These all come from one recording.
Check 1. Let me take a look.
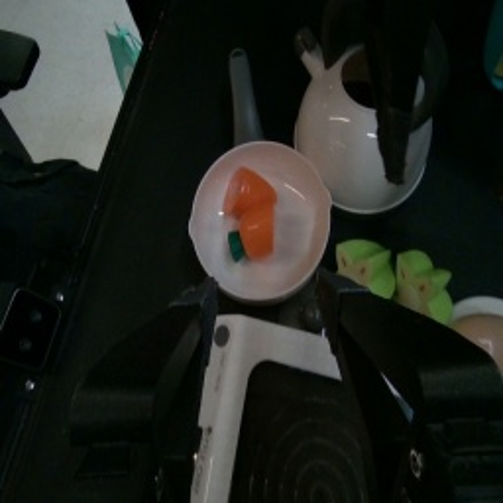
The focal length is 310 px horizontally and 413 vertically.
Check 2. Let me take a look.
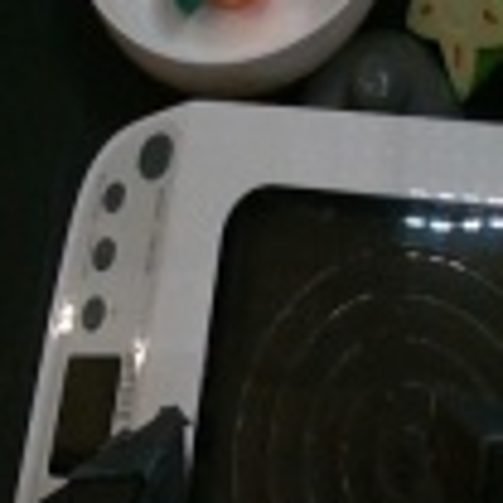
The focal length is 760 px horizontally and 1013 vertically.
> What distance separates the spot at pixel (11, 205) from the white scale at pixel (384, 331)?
My estimate is 13.7 cm.
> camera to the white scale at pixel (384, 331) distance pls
It's roughly 20.7 cm from the lens.
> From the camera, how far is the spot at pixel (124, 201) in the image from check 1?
29.9 cm.
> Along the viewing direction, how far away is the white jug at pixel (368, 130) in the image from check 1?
23.7 cm from the camera.
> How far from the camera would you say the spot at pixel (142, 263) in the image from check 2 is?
That's 22.6 cm.
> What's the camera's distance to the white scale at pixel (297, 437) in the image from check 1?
Roughly 20.1 cm.
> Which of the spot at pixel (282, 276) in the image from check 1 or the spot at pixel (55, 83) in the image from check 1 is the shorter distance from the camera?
Pretty sure it's the spot at pixel (282, 276) in the image from check 1.
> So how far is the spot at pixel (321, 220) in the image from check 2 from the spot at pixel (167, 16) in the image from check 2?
~9.4 cm
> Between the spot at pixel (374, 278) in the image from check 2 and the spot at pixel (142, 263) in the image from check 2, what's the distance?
That's roughly 6.8 cm.
